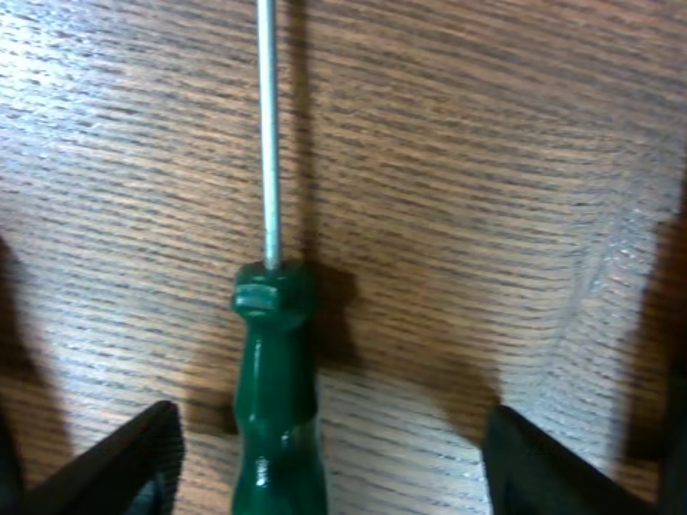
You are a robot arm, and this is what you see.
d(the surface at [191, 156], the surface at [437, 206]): 5 centimeters
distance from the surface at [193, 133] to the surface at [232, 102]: 1 centimeter
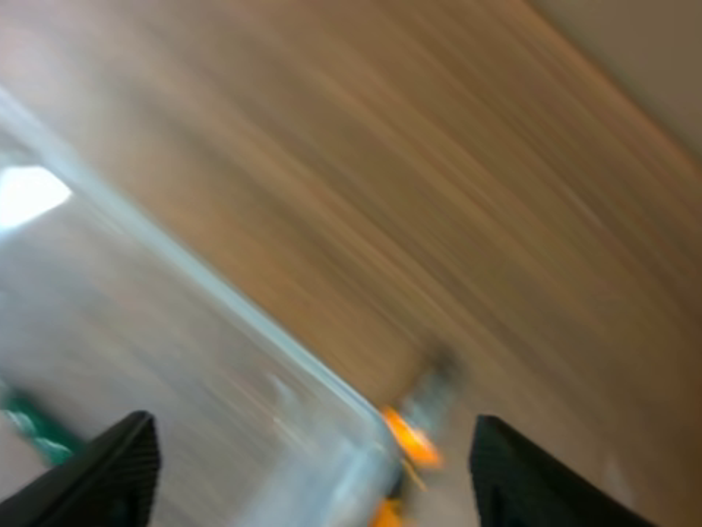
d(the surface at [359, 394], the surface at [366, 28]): 27 centimeters
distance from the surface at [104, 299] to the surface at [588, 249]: 35 centimeters
